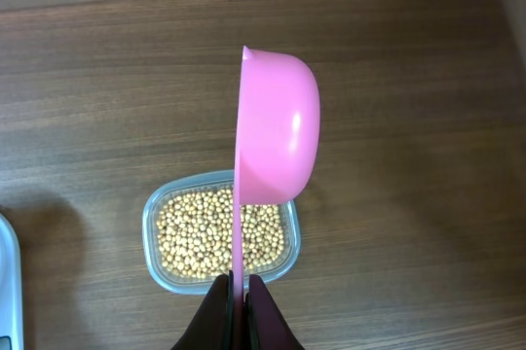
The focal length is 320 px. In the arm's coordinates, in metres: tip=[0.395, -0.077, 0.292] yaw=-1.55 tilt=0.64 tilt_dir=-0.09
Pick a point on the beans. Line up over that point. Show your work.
Beans: pixel (208, 233)
Where the gripper would land: (221, 254)
Gap right in the image ≈ -0.014 m
Gap up in the image ≈ 0.022 m
Image right, in the arm's axes = (cos(yaw), sin(yaw)) = (cos(-1.55), sin(-1.55)) = (0.021, -1.000)
Image up, in the arm's axes = (-sin(yaw), cos(yaw)) = (1.000, 0.021)
Move = gap right × image right + gap up × image up = -0.014 × (0.021, -1.000) + 0.022 × (1.000, 0.021) = (0.022, 0.014) m
Target = tip + move = (0.395, -0.077) + (0.022, 0.014) = (0.417, -0.063) m
Length of the move = √(0.022² + 0.014²) = 0.026 m
Lined up before moving (within 0.02 m)? 0.026 ≥ 0.02, so no
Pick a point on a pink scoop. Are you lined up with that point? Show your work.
Pink scoop: pixel (277, 127)
Where the gripper would land: (221, 254)
Gap right in the image ≈ 0.014 m
Gap up in the image ≈ 0.055 m
Image right, in the arm's axes = (cos(yaw), sin(yaw)) = (cos(-1.55), sin(-1.55)) = (0.021, -1.000)
Image up, in the arm's axes = (-sin(yaw), cos(yaw)) = (1.000, 0.021)
Move = gap right × image right + gap up × image up = 0.014 × (0.021, -1.000) + 0.055 × (1.000, 0.021) = (0.055, -0.013) m
Target = tip + move = (0.395, -0.077) + (0.055, -0.013) = (0.450, -0.090) m
Length of the move = √(0.055² + (-0.013)²) = 0.057 m
Lined up (within 0.02 m)? 0.057 ≥ 0.02, so no
